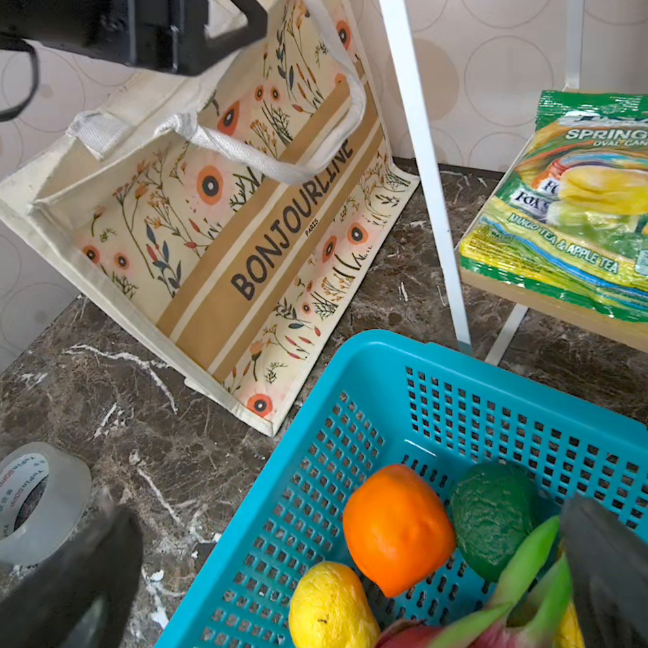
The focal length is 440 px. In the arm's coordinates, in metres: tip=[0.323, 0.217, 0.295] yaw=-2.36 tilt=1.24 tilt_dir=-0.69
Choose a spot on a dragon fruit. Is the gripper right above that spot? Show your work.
Dragon fruit: pixel (504, 635)
Where the gripper would land: (453, 635)
Offset right in the picture ≈ 0.027 m
Offset up in the picture ≈ 0.000 m
Picture right, in the arm's axes = (cos(yaw), sin(yaw)) = (cos(-2.36), sin(-2.36)) = (-0.710, -0.704)
Picture up, in the arm's axes = (-sin(yaw), cos(yaw)) = (0.704, -0.710)
Move = offset right * picture right + offset up * picture up = 0.027 * (-0.710, -0.704) + 0.000 * (0.704, -0.710) = (-0.019, -0.019) m
Goal = tip + move = (0.323, 0.217) + (-0.019, -0.019) = (0.304, 0.198) m
Length of the move = sqrt((-0.019)^2 + (-0.019)^2) = 0.027 m
Lined up (within 0.02 m)? 0.027 >= 0.02, so no
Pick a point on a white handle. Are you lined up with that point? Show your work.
White handle: pixel (347, 128)
Where the gripper would land: (453, 635)
Offset right in the picture ≈ -0.032 m
Offset up in the picture ≈ 0.361 m
Picture right, in the arm's axes = (cos(yaw), sin(yaw)) = (cos(-2.36), sin(-2.36)) = (-0.710, -0.704)
Picture up, in the arm's axes = (-sin(yaw), cos(yaw)) = (0.704, -0.710)
Move = offset right * picture right + offset up * picture up = -0.032 * (-0.710, -0.704) + 0.361 * (0.704, -0.710) = (0.277, -0.234) m
Goal = tip + move = (0.323, 0.217) + (0.277, -0.234) = (0.600, -0.017) m
Length of the move = sqrt(0.277^2 + (-0.234)^2) = 0.363 m
Lined up (within 0.02 m)? 0.363 >= 0.02, so no
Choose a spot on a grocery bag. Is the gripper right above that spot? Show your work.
Grocery bag: pixel (211, 202)
Where the gripper would land: (453, 635)
Offset right in the picture ≈ -0.143 m
Offset up in the picture ≈ 0.266 m
Picture right, in the arm's axes = (cos(yaw), sin(yaw)) = (cos(-2.36), sin(-2.36)) = (-0.710, -0.704)
Picture up, in the arm's axes = (-sin(yaw), cos(yaw)) = (0.704, -0.710)
Move = offset right * picture right + offset up * picture up = -0.143 * (-0.710, -0.704) + 0.266 * (0.704, -0.710) = (0.289, -0.088) m
Goal = tip + move = (0.323, 0.217) + (0.289, -0.088) = (0.612, 0.129) m
Length of the move = sqrt(0.289^2 + (-0.088)^2) = 0.302 m
Lined up (within 0.02 m)? 0.302 >= 0.02, so no
